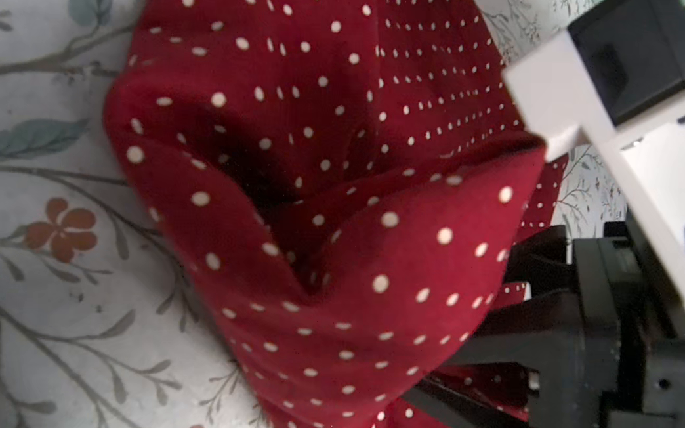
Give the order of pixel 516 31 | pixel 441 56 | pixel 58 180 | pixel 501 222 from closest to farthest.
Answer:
pixel 501 222, pixel 58 180, pixel 441 56, pixel 516 31

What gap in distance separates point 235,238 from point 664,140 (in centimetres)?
12.5

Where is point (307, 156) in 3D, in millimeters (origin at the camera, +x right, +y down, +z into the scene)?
(-12, -19, 168)

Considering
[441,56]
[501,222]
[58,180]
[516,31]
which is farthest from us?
[516,31]

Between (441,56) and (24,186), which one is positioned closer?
(24,186)

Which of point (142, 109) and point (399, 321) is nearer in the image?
point (399, 321)

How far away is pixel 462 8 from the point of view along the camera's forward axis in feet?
0.840

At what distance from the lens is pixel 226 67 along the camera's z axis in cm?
13.5

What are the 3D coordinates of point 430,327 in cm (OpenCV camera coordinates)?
(2.1, 2.5, 9.9)

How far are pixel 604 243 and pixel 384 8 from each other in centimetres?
13.5

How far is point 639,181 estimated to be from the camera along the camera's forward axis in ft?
0.421

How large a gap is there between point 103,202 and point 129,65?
35 mm

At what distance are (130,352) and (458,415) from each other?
0.116m

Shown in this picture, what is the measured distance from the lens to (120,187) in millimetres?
128

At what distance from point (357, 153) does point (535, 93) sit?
0.233ft

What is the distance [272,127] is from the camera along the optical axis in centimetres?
14.6

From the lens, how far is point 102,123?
0.398 feet

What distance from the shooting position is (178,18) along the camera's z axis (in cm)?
13.5

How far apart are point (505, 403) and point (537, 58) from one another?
11.6 centimetres

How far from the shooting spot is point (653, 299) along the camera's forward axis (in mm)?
138

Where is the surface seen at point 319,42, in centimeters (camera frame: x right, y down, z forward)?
(-0.8, -5.8, 17.0)

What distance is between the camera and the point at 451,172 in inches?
3.79

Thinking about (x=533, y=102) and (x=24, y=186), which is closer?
(x=24, y=186)
